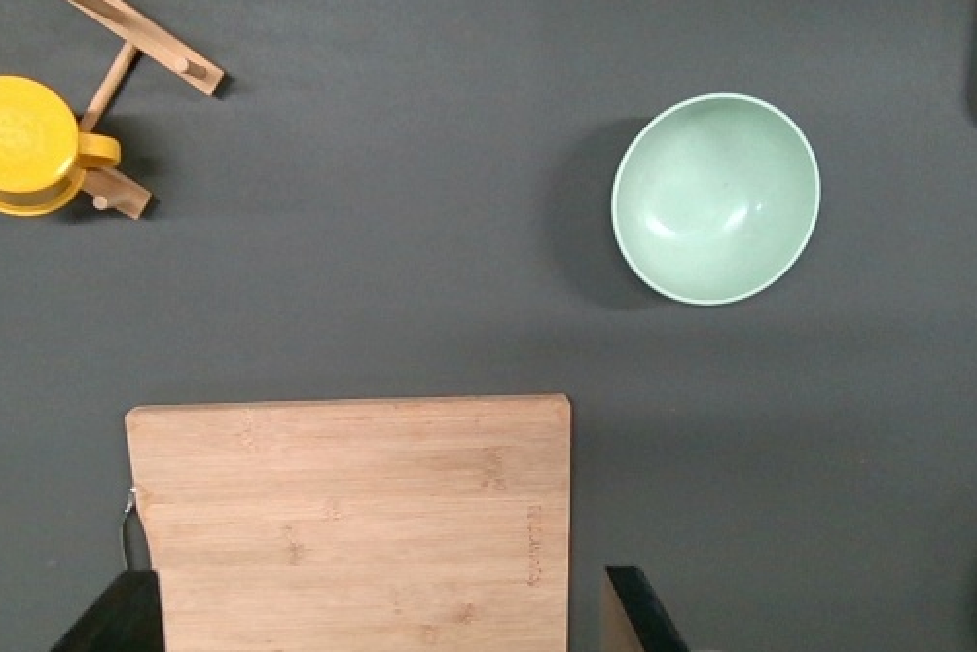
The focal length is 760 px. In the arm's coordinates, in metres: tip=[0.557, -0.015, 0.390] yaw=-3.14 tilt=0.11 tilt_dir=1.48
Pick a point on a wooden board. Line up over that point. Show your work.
Wooden board: at (341, 542)
Spot straight below the gripper: (423, 307)
Error right in the picture ~ -0.066 m
Error up in the picture ~ -0.181 m
Picture right, in the arm's axes = (cos(yaw), sin(yaw)) = (cos(-3.14), sin(-3.14)) = (-1.000, -0.002)
Picture up, in the arm's axes = (-sin(yaw), cos(yaw)) = (0.002, -1.000)
Move = error right * picture right + error up * picture up = -0.066 * (-1.000, -0.002) + (-0.181) * (0.002, -1.000) = (0.066, 0.181) m
New position = tip + move = (0.557, -0.015) + (0.066, 0.181) = (0.623, 0.166) m
Length of the move = sqrt(0.066**2 + 0.181**2) = 0.193 m
Lined up already (within 0.02 m)? 0.193 >= 0.02, so no
